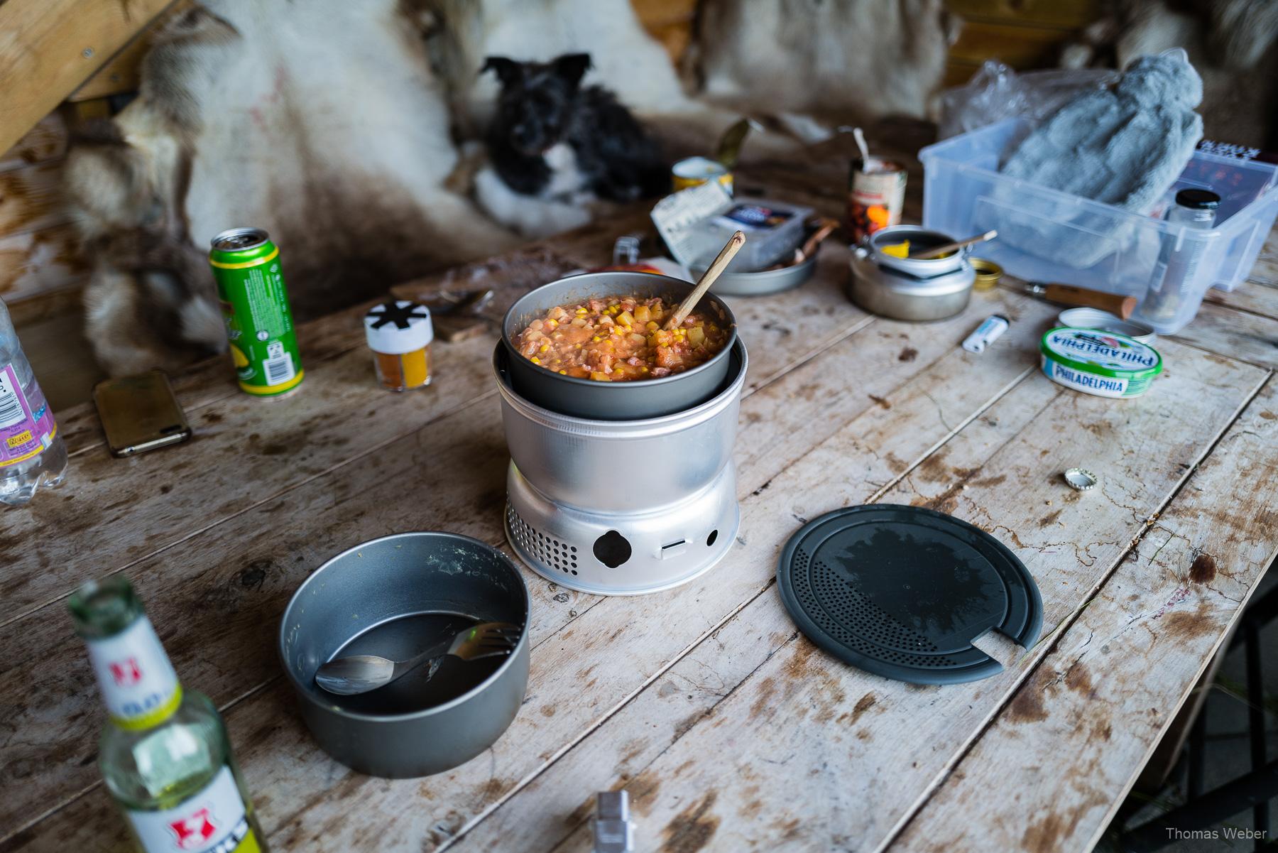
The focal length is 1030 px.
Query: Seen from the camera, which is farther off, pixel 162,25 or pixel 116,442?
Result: pixel 162,25
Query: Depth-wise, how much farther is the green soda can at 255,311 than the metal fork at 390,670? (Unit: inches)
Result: about 10.3 inches
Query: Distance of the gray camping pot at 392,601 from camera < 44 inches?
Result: yes
